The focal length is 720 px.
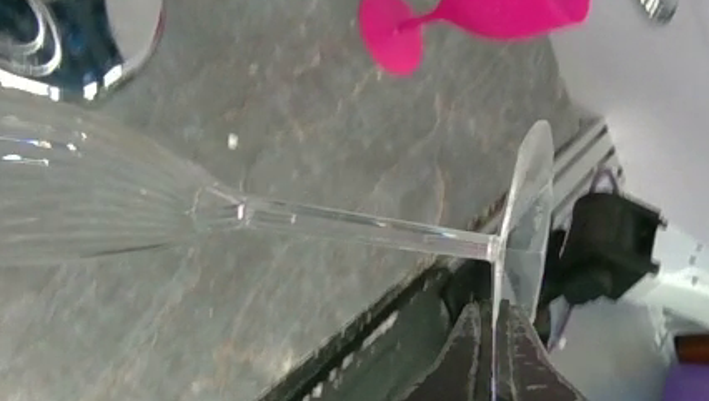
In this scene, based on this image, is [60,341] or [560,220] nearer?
[60,341]

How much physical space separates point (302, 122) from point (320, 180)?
4.3cm

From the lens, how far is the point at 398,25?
61.3 centimetres

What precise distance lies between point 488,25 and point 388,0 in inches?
4.82

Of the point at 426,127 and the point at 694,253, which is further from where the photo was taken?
the point at 426,127

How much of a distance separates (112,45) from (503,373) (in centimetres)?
37.5

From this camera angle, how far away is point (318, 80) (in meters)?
0.549

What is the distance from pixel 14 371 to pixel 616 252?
0.407 m

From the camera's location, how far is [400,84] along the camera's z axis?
2.014ft

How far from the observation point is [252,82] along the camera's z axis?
50.7cm

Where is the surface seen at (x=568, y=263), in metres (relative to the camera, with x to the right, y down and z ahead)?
(0.178, 0.053, 0.581)

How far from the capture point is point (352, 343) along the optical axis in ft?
1.741

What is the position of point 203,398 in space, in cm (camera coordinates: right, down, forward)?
(-8.6, 11.7, 44.6)

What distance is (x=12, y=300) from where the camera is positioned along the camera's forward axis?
0.386m

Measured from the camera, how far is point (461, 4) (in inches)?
20.95

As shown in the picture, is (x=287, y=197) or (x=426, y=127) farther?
(x=426, y=127)

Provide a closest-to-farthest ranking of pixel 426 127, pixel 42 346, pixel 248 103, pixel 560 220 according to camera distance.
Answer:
pixel 42 346, pixel 248 103, pixel 426 127, pixel 560 220

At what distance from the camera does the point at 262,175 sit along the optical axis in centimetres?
50.1

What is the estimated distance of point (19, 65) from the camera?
1.288 ft

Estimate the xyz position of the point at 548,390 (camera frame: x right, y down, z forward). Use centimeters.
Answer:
(2.5, 2.5, 9.0)

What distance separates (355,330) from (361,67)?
0.676 ft

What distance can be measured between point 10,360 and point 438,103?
0.391 m

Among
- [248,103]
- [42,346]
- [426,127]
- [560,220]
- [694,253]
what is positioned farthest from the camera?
[560,220]
